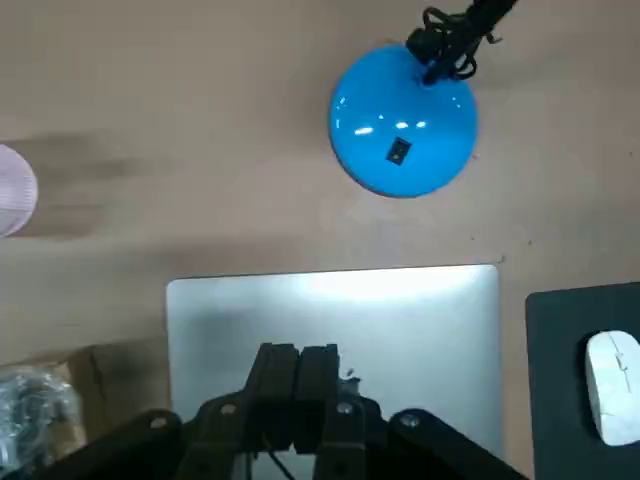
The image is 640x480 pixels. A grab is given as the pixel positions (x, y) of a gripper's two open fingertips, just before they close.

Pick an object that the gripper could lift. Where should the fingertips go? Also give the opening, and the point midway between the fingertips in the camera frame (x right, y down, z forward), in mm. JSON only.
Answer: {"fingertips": [[373, 146], [410, 163]], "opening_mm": 37, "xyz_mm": [62, -79, 345]}

